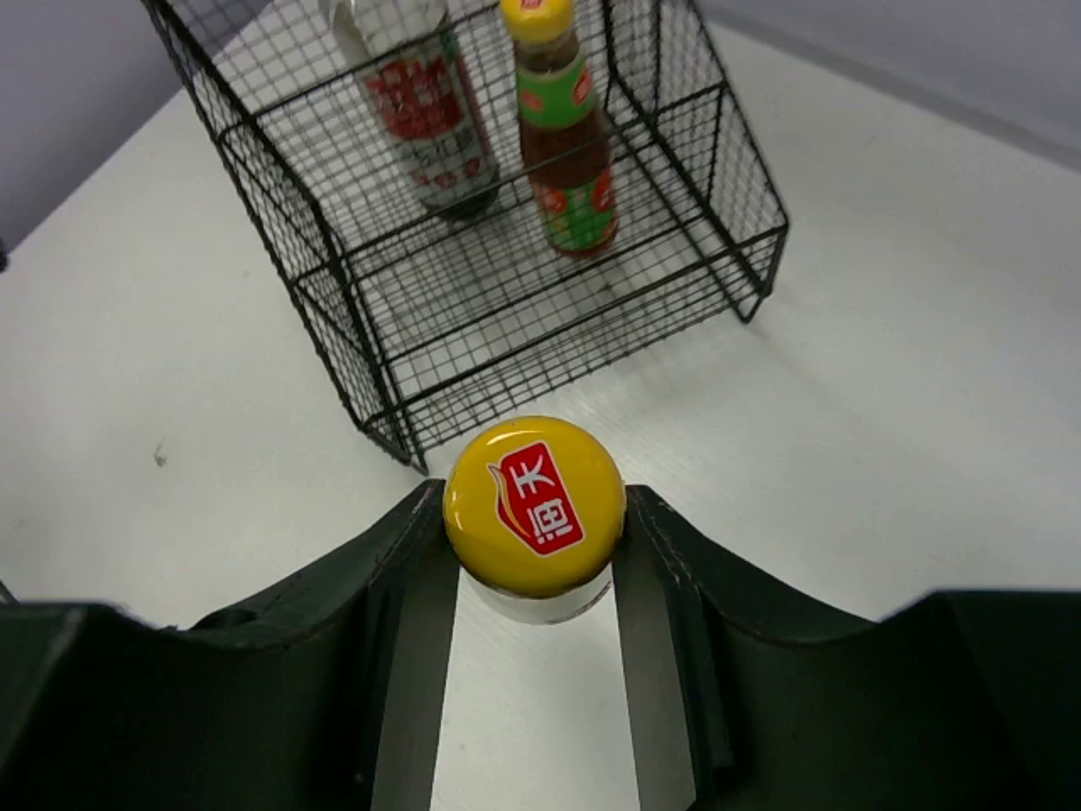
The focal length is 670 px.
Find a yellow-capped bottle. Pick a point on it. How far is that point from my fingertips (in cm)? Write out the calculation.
Where the fingertips would meet: at (535, 496), depth ≈ 14.9 cm
Yellow-capped bottle: at (534, 499), depth ≈ 11.6 cm
Ahead = object depth - fingertip depth = 11.6 - 14.9 = -3.3 cm
Right of the fingertips ≈ 0.0 cm
Down from the fingertips ≈ -0.4 cm
Straight-line distance = √(ahead² + right² + down²) = √((-3.3)² + 0.0² + (-0.4)²) = 3.3 cm
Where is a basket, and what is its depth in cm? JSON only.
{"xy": [441, 321], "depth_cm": 49.6}
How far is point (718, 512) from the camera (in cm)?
41.6
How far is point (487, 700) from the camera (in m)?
0.40
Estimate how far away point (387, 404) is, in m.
0.44
